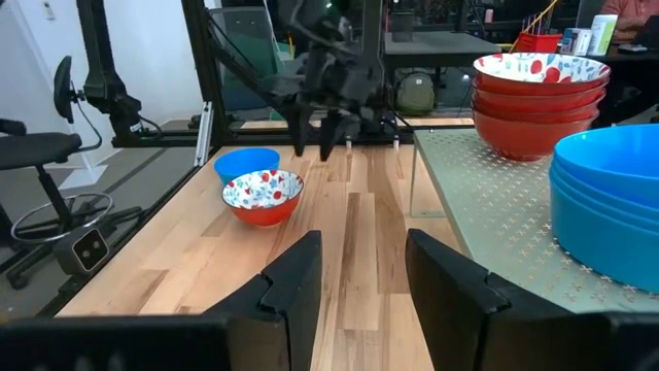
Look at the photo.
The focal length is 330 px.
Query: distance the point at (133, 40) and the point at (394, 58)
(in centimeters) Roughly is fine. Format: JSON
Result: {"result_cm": 301}
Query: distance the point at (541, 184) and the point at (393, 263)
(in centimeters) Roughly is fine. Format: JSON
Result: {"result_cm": 19}
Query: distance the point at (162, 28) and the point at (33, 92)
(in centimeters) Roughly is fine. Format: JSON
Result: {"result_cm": 153}
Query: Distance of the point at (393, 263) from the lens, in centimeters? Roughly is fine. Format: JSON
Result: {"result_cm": 43}
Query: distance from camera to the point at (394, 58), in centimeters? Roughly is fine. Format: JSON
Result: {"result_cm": 112}
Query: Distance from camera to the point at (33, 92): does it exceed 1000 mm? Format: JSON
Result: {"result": true}
